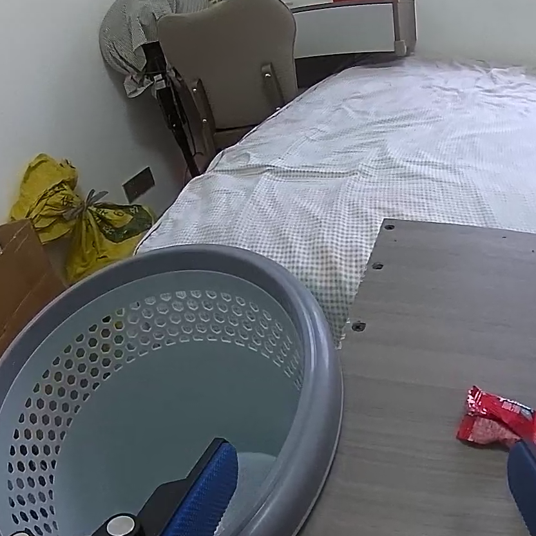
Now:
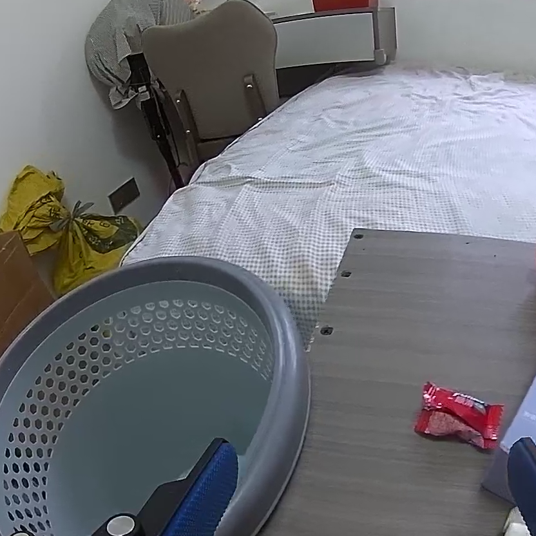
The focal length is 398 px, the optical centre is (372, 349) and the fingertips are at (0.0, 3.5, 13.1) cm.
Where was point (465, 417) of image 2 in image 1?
[511, 424]
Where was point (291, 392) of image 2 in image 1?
[324, 392]
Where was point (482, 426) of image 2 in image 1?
[528, 434]
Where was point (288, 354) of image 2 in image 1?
[319, 351]
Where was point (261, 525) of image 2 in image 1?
out of view
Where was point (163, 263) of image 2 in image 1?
[179, 251]
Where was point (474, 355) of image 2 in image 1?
[517, 357]
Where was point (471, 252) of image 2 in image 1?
[508, 247]
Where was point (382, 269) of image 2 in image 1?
[416, 263]
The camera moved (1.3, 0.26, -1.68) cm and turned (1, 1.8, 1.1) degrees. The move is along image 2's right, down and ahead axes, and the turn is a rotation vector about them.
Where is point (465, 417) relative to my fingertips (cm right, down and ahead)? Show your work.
Match in image 1: (511, 424)
Lens distortion: too large to triangulate
Estimated depth ≈ 18.9 cm
Right of the camera ≈ 4.6 cm
Down from the camera ≈ 3.3 cm
From the fingertips = (right, down, depth) - fingertips = (4.6, 3.3, 18.9) - (0.0, 3.5, 13.1) = (4.6, -0.2, 5.8) cm
Would the fingertips close on that exact spot? no
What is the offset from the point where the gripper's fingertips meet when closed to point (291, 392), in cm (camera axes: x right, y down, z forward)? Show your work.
Match in image 1: (324, 392)
Lens distortion: small
Corrected for the turn = (324, 392) rotated by (-1, -1.8, -1.1) degrees = (312, 400)
Disparity in x = 312 - 291 = 21 px
Pixels from centre = 312 - 372 = -60 px
Depth = (focal length * move right - pixels from centre * move ahead) / disparity = (398 * 1.3 - (-60) * (-1.68)) / 21 = (517.4 - 100.8) / 21 = 416.6 / 21 = 19.8 cm
Right of the camera = (x - centre x) * depth / focal length = (291 - 372) * 19.8 / 398 = -4.0 cm
Down from the camera = (y - centre y) * depth / focal length = (392 - 349) * 19.8 / 398 = 2.1 cm
From the fingertips = (right, down, depth) - fingertips = (-4.0, 2.1, 19.8) - (0.0, 3.5, 13.1) = (-4.0, -1.4, 6.7) cm
Would the fingertips close on that exact spot? no
